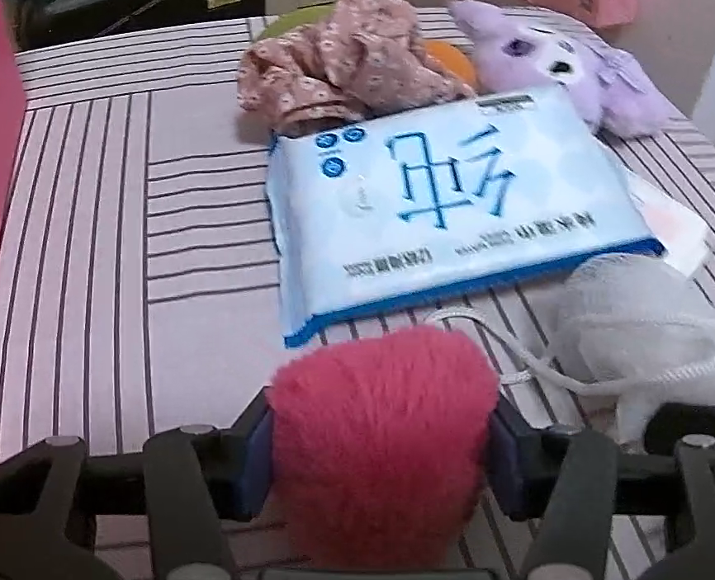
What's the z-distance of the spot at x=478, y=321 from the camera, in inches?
7.9
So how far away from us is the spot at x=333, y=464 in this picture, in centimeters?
12.6
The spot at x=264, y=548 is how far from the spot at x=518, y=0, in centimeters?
98.9
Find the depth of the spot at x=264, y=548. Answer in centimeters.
14.8
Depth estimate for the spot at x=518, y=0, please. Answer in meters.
0.920
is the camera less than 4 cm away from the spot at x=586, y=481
No.
